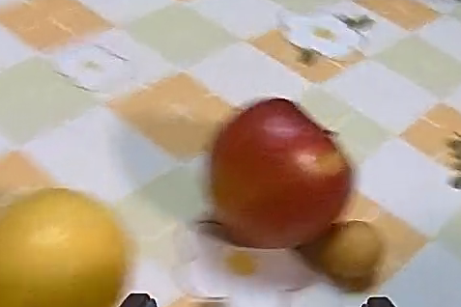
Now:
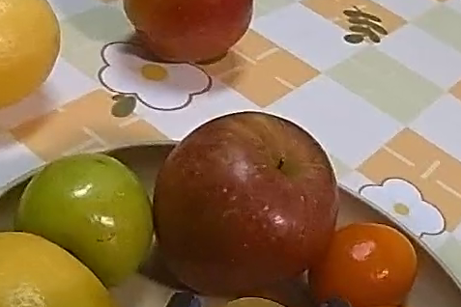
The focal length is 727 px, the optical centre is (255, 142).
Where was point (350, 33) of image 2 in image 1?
[455, 174]
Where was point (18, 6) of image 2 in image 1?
[81, 235]
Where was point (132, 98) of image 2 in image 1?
[221, 306]
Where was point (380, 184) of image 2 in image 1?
out of view
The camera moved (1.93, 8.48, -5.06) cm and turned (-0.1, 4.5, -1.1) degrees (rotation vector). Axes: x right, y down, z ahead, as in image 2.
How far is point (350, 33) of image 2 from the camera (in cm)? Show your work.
Same point in image 1: (455, 174)
Lens distortion: too large to triangulate
Depth ≈ 43.6 cm
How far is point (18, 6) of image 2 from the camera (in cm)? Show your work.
Same point in image 1: (81, 235)
Lens distortion: too large to triangulate
Depth ≈ 28.1 cm
